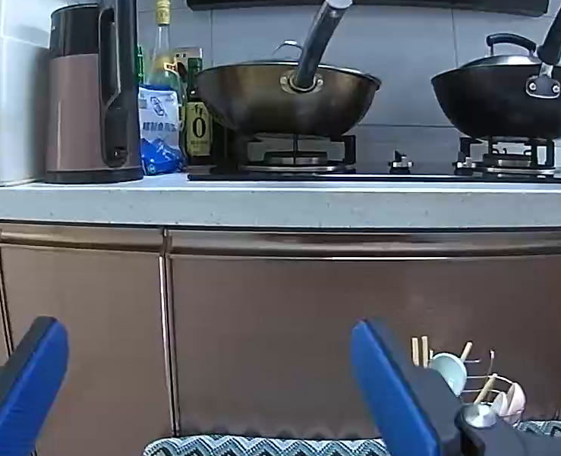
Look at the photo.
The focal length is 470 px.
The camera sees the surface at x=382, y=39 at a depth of 101.4 cm.
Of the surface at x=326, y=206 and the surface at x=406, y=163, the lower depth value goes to the surface at x=326, y=206.
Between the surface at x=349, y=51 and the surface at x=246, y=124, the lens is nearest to the surface at x=246, y=124.
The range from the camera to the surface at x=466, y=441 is 7.7 cm.
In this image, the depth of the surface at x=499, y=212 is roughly 51.1 cm.
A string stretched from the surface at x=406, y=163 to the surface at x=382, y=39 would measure 50.1 cm.
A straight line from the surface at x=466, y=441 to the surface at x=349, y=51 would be 105.3 cm long.
